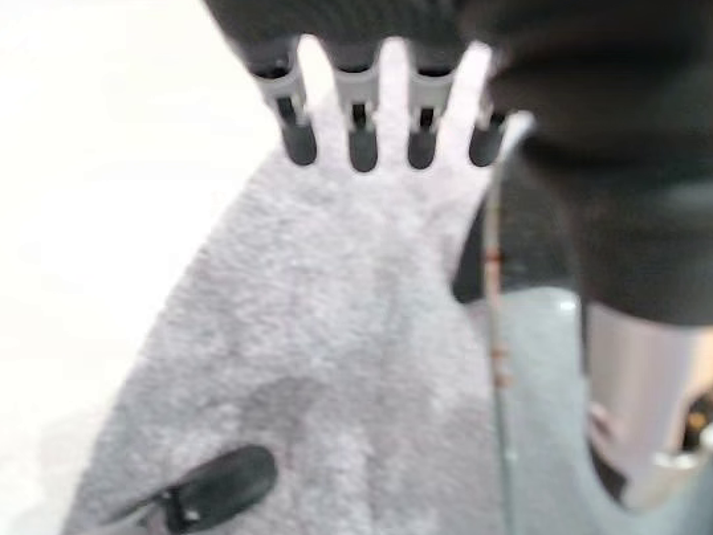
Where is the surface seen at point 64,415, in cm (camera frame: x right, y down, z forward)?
(-35.9, 18.3, 52.9)

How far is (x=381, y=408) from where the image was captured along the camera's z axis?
0.563 metres

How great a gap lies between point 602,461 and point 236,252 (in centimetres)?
61.8

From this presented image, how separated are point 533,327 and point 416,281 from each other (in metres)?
0.410

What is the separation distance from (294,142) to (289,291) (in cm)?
48.1

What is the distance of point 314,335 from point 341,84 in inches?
19.65

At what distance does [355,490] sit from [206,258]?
15.37 inches

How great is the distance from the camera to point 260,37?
86 mm

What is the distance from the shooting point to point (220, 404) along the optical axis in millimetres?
549

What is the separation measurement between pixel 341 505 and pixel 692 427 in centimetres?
54.5

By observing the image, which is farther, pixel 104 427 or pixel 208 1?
pixel 104 427

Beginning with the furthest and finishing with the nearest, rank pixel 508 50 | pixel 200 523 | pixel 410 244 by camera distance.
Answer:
pixel 410 244 → pixel 200 523 → pixel 508 50

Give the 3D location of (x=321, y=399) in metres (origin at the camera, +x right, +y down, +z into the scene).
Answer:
(-0.048, 0.181, 0.563)

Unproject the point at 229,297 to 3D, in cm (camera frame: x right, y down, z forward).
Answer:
(-18.4, 4.4, 61.3)

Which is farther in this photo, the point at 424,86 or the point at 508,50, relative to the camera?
the point at 424,86

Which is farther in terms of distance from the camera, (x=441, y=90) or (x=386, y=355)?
(x=386, y=355)

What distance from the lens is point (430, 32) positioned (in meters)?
0.080

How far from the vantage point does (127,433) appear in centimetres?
52.5

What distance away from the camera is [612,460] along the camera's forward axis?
0.187ft

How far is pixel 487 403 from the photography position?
58.2 cm

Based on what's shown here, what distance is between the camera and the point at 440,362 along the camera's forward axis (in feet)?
1.975

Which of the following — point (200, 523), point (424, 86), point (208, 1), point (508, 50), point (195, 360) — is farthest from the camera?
point (195, 360)

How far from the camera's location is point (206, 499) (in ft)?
1.533
